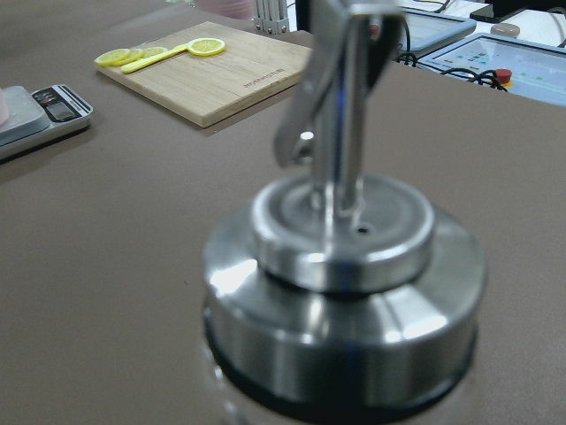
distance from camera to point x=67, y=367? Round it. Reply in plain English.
About 10 in.

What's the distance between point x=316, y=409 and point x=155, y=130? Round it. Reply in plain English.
16 in

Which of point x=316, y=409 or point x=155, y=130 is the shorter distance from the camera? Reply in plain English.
Pretty sure it's point x=316, y=409.

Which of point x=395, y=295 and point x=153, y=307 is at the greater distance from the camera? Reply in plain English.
Point x=153, y=307, it's more distant.

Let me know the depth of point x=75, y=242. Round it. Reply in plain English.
14 in or so.

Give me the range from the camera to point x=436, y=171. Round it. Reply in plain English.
Depth: 15 in.

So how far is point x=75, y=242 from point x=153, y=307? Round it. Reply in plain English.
Estimated: 5 in.

